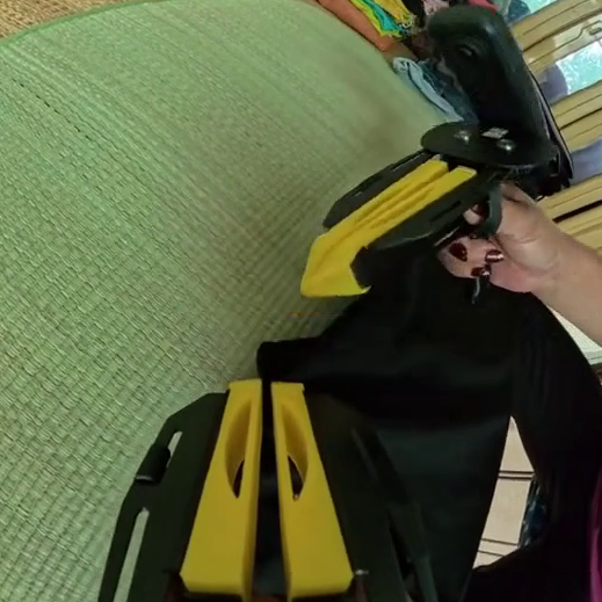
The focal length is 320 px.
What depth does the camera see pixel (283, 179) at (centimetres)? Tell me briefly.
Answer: Roughly 46 cm from the viewpoint.
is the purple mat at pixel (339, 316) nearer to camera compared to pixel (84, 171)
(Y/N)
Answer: I can't see the purple mat here.
